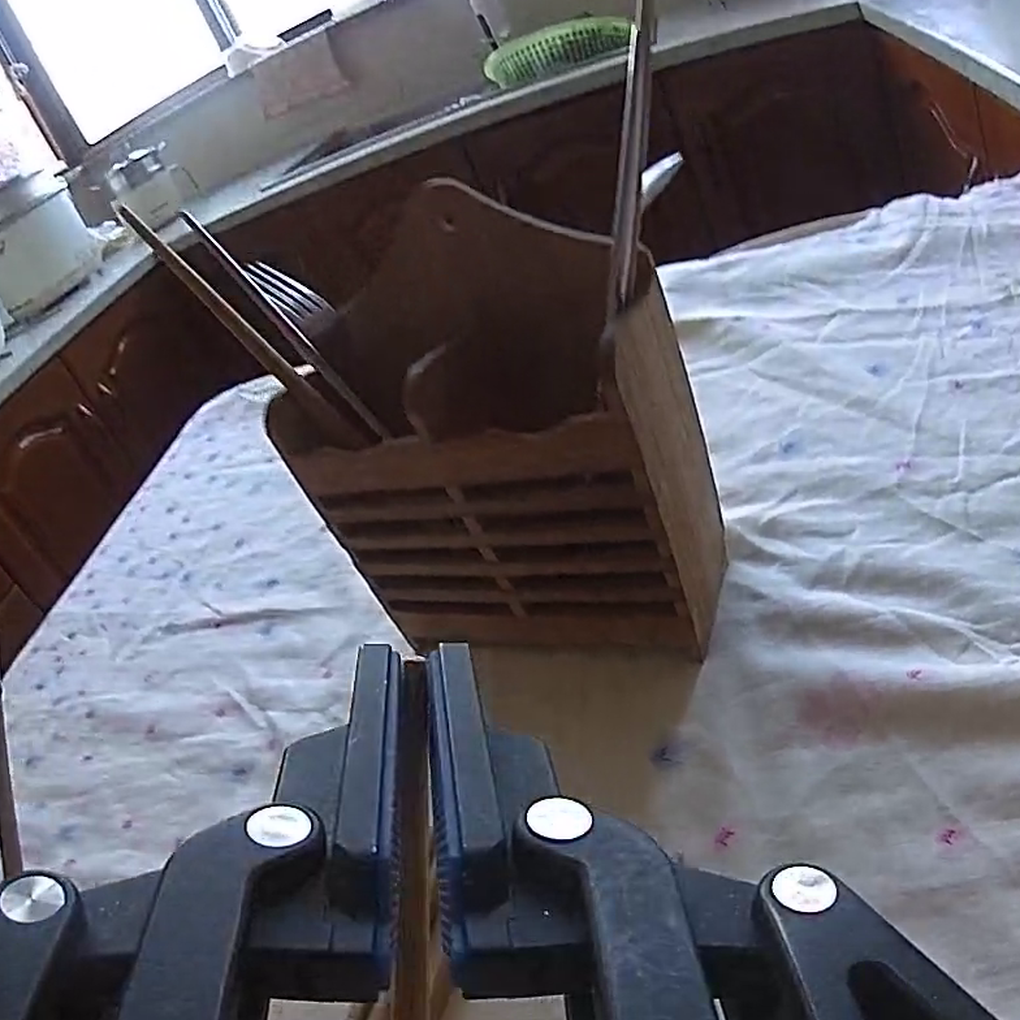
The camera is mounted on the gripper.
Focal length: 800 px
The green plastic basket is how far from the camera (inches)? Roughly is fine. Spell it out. forty-nine inches
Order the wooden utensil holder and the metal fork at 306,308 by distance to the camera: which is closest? the wooden utensil holder
